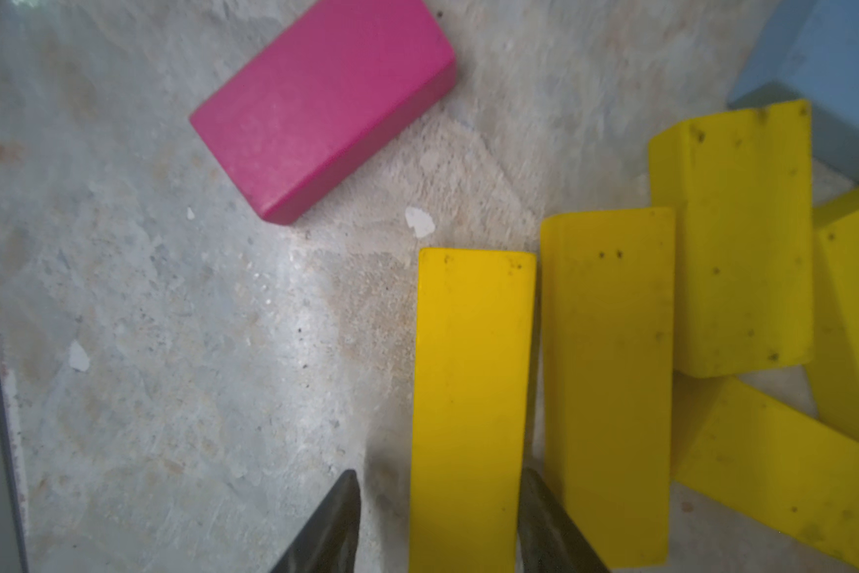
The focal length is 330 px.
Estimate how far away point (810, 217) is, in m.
0.08
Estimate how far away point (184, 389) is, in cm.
10.2
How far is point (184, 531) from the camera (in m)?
0.11
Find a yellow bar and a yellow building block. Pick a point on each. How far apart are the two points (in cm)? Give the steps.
Yellow bar: at (754, 455), depth: about 8.9 cm
Yellow building block: at (728, 163), depth: about 8.1 cm
Offset across the image: about 7.1 cm
Depth offset = 8.9 - 8.1 = 0.8 cm
Straight-line distance = sqrt(offset across the image^2 + depth offset^2) = sqrt(7.1^2 + 0.8^2) = 7.1 cm
